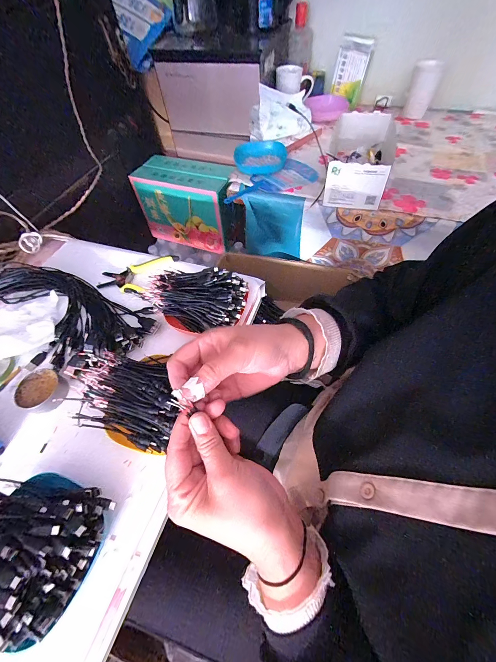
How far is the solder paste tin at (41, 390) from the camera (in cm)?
42.8
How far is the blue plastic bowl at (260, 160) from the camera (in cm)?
74.4
